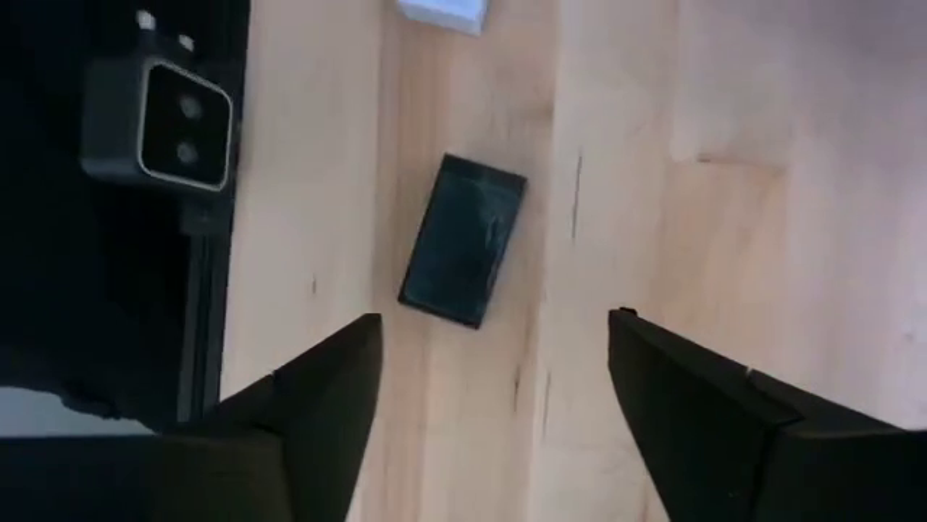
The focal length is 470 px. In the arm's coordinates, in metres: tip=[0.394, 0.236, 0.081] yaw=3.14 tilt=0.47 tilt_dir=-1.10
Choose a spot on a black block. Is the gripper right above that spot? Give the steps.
Black block: at (464, 241)
Where the gripper would land: (534, 314)
Gap right in the picture ≈ -0.025 m
Gap up in the picture ≈ 0.029 m
Picture right, in the arm's axes = (cos(yaw), sin(yaw)) = (cos(3.14), sin(3.14)) = (-1.000, 0.002)
Picture up, in the arm's axes = (-sin(yaw), cos(yaw)) = (-0.002, -1.000)
Move = gap right * picture right + gap up * picture up = -0.025 * (-1.000, 0.002) + 0.029 * (-0.002, -1.000) = (0.025, -0.029) m
Target = tip + move = (0.394, 0.236) + (0.025, -0.029) = (0.419, 0.207) m
Distance to move = sqrt(0.025^2 + (-0.029)^2) = 0.038 m
Lined up (within 0.02 m)? 0.038 >= 0.02, so no
